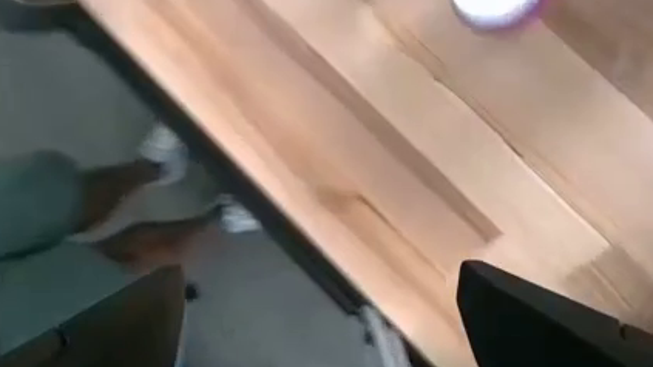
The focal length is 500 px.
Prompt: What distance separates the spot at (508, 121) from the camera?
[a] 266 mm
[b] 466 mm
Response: a

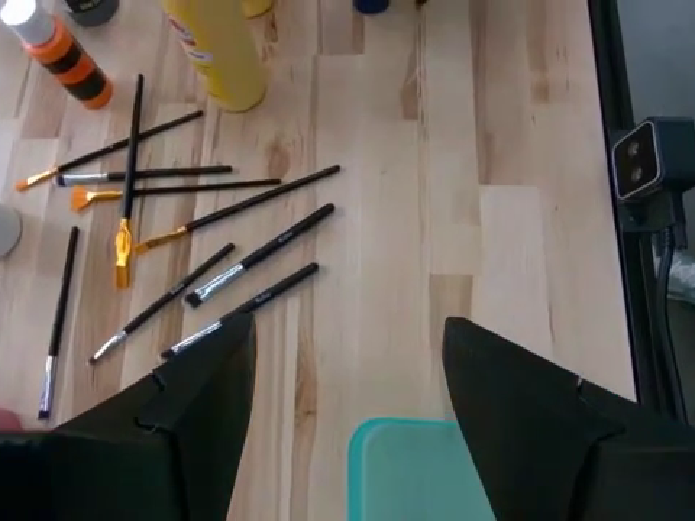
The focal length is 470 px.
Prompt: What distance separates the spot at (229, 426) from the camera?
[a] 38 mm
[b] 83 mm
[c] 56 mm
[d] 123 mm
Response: b

